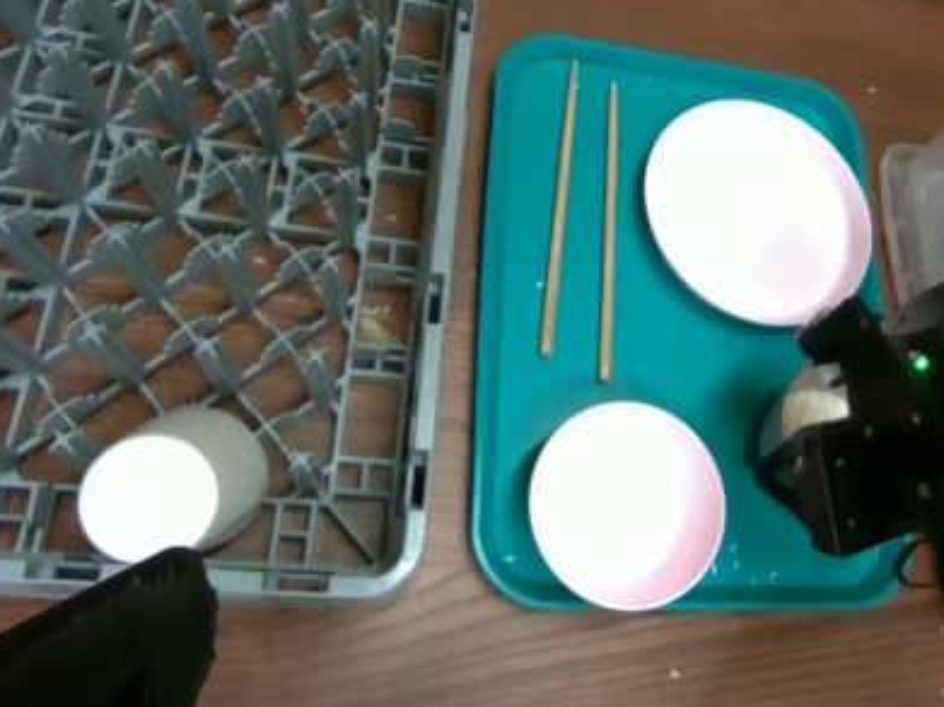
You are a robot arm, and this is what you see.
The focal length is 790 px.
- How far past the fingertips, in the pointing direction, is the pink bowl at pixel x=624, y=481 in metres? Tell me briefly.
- I'd say 0.318 m.
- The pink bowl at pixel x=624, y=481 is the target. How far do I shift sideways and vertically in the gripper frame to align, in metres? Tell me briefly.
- Shift 0.020 m right and 0.233 m down.
